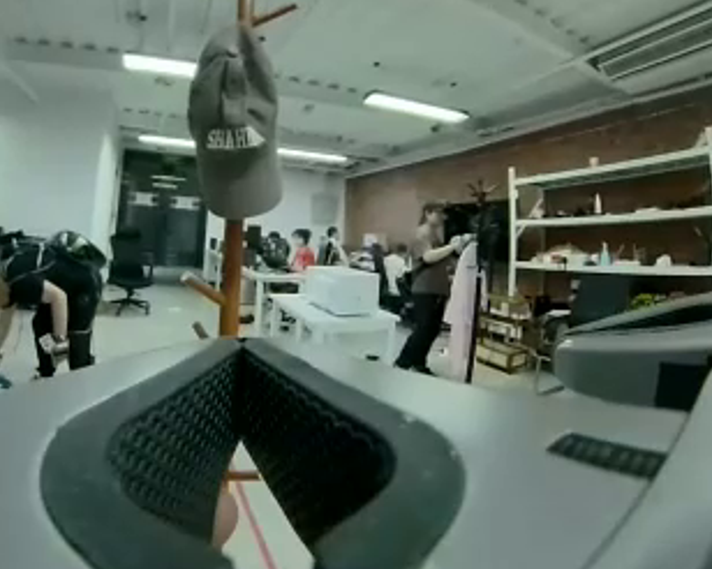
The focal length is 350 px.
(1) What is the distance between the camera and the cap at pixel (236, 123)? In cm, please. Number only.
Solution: 38
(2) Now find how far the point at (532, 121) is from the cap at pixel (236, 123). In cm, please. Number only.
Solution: 451
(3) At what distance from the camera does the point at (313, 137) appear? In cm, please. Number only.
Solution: 438
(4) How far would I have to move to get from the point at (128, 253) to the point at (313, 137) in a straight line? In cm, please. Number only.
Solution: 288
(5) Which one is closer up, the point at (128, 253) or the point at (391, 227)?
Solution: point at (128, 253)
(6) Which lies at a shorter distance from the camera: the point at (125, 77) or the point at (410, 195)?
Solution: point at (125, 77)
